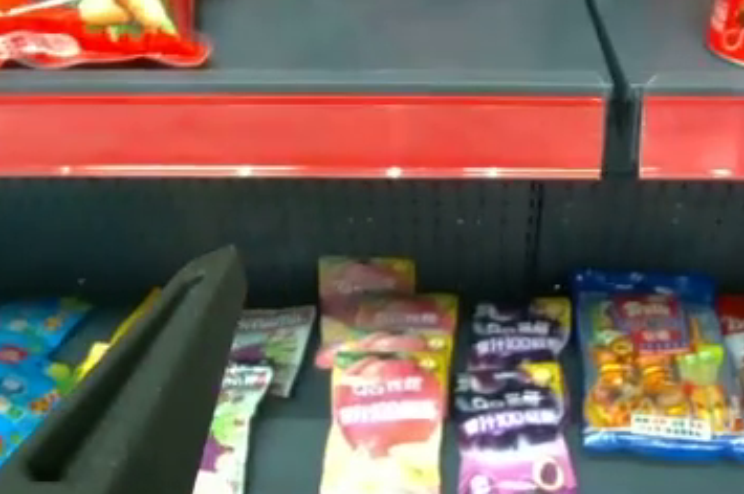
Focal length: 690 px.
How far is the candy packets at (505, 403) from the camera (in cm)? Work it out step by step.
Physical size ≈ 11.3 cm
Opposite edges: (452, 405), (565, 401)
Size in pixels = √((565 − 452)² + (405 − 401)²) = 113 px
Depth = focal length × physical size ÷ size in pixels = 690 × 11.3 ÷ 113 = 69.0 cm
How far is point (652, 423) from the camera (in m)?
0.650
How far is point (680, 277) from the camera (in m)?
0.791
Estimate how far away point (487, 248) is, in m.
0.782
